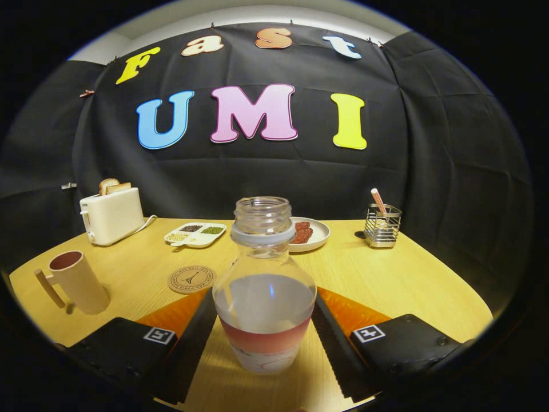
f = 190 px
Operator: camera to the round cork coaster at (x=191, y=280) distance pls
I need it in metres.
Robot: It's roughly 0.272m from the lens.
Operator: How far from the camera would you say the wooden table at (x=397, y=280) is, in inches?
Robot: The depth is 10.5in.
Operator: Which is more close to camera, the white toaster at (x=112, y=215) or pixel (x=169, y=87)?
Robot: That's the white toaster at (x=112, y=215).
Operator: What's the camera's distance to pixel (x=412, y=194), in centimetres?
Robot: The camera is 71.3cm from pixel (x=412, y=194).
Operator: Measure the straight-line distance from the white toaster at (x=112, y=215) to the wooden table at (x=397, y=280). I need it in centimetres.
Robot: Best guess: 73.3cm.
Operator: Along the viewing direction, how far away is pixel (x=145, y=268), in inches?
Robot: Roughly 11.5in.
